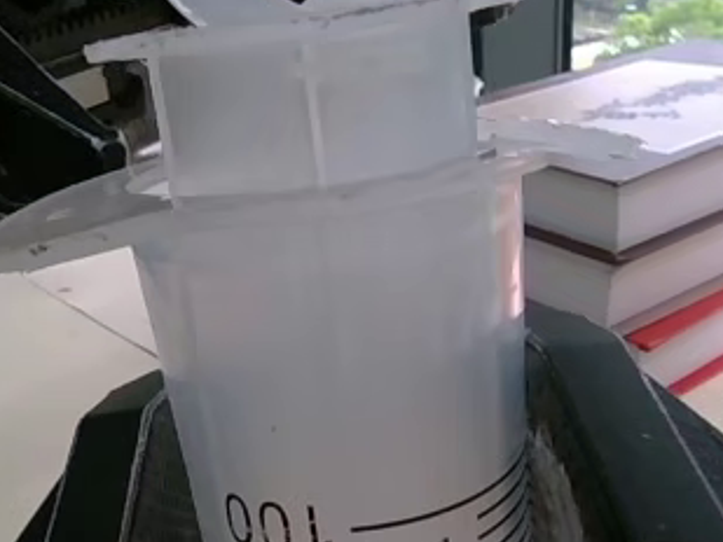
### Can you tell how far the syringe located at (340, 484) is from the camera? Report lengths in inches. Return JSON.
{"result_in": 3.0}

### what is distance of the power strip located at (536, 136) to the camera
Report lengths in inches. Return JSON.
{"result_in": null}

### What distance is point (487, 153) from the camera at? Report lengths in inches. Return JSON.
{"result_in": 3.1}

